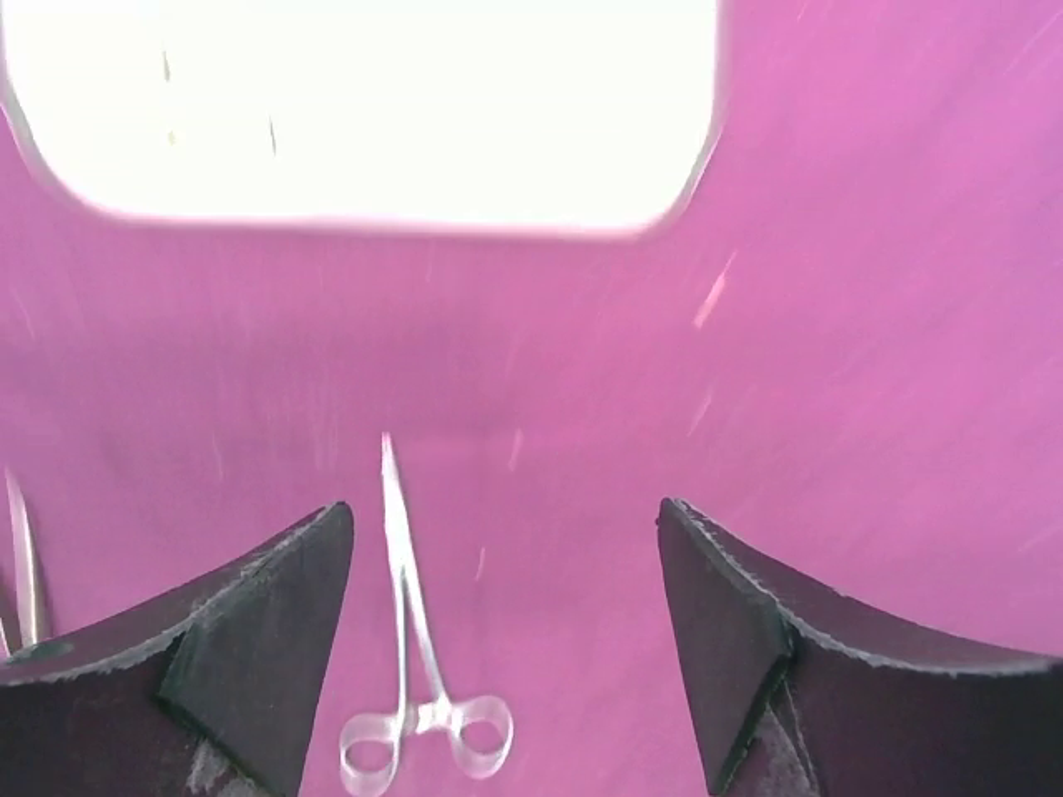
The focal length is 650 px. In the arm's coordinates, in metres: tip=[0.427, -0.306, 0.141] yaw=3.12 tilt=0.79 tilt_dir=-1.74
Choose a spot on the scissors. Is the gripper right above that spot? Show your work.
Scissors: at (444, 714)
Going straight down, the gripper lands at: (475, 446)
Gap right in the picture ≈ -0.014 m
Gap up in the picture ≈ -0.113 m
Picture right, in the arm's axes = (cos(yaw), sin(yaw)) = (cos(3.12), sin(3.12)) = (-1.000, 0.022)
Picture up, in the arm's axes = (-sin(yaw), cos(yaw)) = (-0.022, -1.000)
Move = gap right × picture right + gap up × picture up = -0.014 × (-1.000, 0.022) + (-0.113) × (-0.022, -1.000) = (0.016, 0.113) m
New position = tip + move = (0.427, -0.306) + (0.016, 0.113) = (0.443, -0.193) m
Distance to move = √(0.016² + 0.113²) = 0.114 m
Lined up (within 0.02 m)? 0.114 ≥ 0.02, so no
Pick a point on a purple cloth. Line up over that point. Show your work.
Purple cloth: at (857, 410)
Going straight down, the gripper lands at: (475, 446)
Gap right in the picture ≈ 0.169 m
Gap up in the picture ≈ 0.014 m
Picture right, in the arm's axes = (cos(yaw), sin(yaw)) = (cos(3.12), sin(3.12)) = (-1.000, 0.022)
Picture up, in the arm's axes = (-sin(yaw), cos(yaw)) = (-0.022, -1.000)
Move = gap right × picture right + gap up × picture up = 0.169 × (-1.000, 0.022) + 0.014 × (-0.022, -1.000) = (-0.169, -0.010) m
New position = tip + move = (0.427, -0.306) + (-0.169, -0.010) = (0.258, -0.316) m
Distance to move = √((-0.169)² + (-0.010)²) = 0.169 m
Lined up already (within 0.02 m)? 0.169 ≥ 0.02, so no
